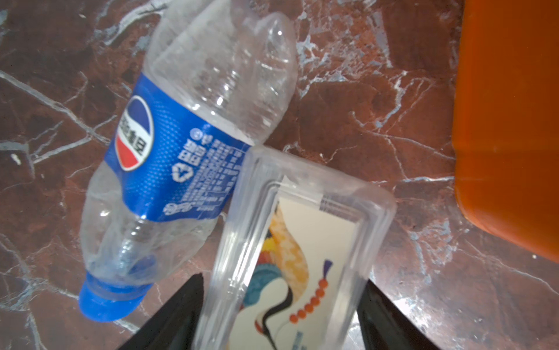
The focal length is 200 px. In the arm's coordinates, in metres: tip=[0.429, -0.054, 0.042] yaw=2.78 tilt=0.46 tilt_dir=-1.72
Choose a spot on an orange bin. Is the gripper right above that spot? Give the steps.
Orange bin: at (505, 133)
Going straight down, the gripper lands at: (276, 287)
Gap right in the image ≈ 0.097 m
Gap up in the image ≈ 0.068 m
Image right, in the arm's axes = (cos(yaw), sin(yaw)) = (cos(2.78), sin(2.78)) = (-0.935, 0.354)
Image up, in the arm's axes = (-sin(yaw), cos(yaw)) = (-0.354, -0.935)
Move = gap right × image right + gap up × image up = 0.097 × (-0.935, 0.354) + 0.068 × (-0.354, -0.935) = (-0.115, -0.029) m
New position = tip + move = (0.429, -0.054) + (-0.115, -0.029) = (0.314, -0.083) m
Length of the move = √((-0.115)² + (-0.029)²) = 0.119 m
Lined up (within 0.02 m)? 0.119 ≥ 0.02, so no
